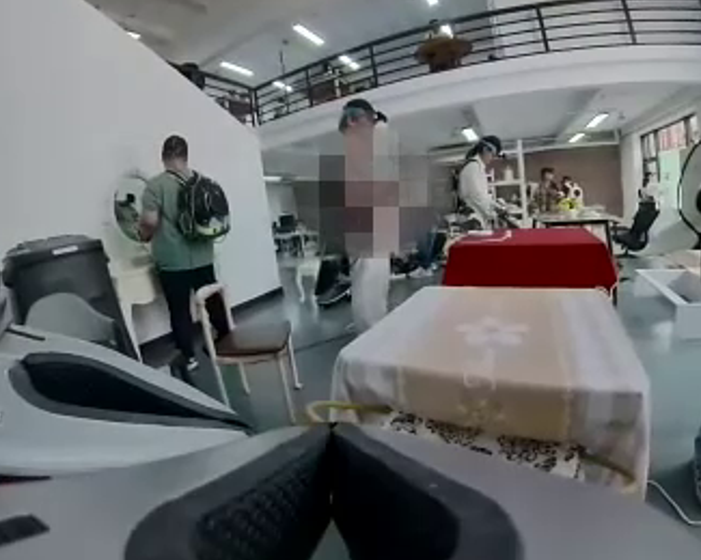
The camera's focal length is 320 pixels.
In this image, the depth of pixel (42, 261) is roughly 1.2m.
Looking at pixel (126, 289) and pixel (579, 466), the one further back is pixel (126, 289).
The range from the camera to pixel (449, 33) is 4.0m.
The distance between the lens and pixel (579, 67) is 3.2m.
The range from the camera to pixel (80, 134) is 1.9m.
